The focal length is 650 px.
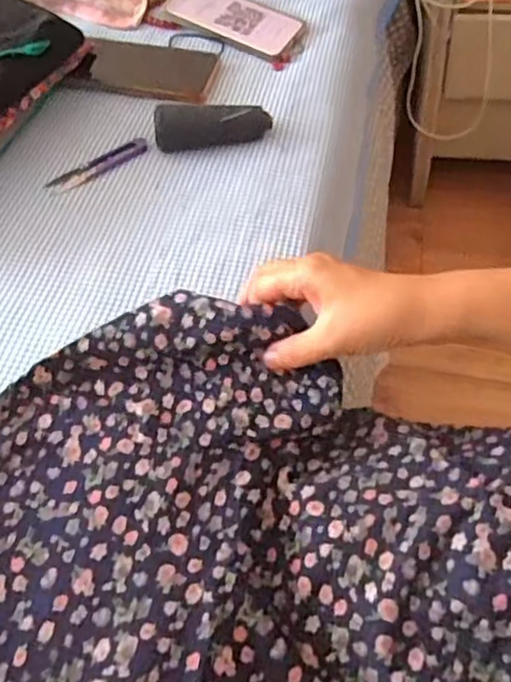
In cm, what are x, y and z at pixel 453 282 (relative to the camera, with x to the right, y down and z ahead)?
(12.6, -4.3, 41.5)

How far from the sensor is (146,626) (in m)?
0.393

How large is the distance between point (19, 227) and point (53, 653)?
1.074ft

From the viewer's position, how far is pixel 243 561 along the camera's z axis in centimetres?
41.4

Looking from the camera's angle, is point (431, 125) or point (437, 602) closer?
point (437, 602)

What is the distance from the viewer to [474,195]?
3.922 feet

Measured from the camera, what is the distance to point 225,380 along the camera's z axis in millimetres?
458

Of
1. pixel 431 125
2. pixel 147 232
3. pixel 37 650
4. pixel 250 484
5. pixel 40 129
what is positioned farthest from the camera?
pixel 431 125

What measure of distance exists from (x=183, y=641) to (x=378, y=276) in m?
0.233

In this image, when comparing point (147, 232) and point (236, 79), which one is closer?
point (147, 232)

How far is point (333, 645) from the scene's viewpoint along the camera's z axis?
41.0cm

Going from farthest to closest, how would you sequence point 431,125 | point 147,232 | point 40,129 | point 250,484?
point 431,125, point 40,129, point 147,232, point 250,484

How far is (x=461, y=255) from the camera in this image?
118.0 cm

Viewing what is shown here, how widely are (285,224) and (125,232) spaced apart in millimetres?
139

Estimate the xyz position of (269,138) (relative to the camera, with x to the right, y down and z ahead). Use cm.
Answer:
(1.4, -20.1, 59.7)

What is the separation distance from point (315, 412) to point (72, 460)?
0.160 m

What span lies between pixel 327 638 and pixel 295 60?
541mm

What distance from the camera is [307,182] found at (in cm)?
58.4

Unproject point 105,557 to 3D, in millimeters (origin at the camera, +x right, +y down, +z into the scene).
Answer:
(-87, 117, 413)

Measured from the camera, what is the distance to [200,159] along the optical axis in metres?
0.594

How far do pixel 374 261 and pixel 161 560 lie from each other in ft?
1.748

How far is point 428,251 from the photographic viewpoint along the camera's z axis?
3.886 feet

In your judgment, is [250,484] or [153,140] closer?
[250,484]
